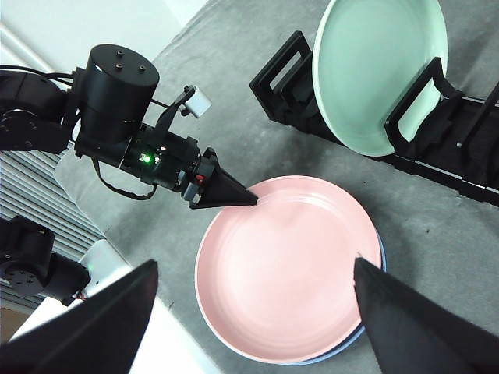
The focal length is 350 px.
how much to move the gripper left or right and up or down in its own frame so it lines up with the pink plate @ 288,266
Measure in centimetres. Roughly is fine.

Right by 4 cm / down by 16 cm

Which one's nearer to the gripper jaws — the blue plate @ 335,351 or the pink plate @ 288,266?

The blue plate

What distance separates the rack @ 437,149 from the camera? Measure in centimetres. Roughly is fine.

41 cm

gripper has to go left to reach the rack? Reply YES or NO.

NO

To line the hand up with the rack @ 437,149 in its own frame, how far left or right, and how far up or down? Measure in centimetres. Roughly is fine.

Right by 21 cm / down by 4 cm

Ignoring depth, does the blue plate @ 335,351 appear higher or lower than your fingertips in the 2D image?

Lower

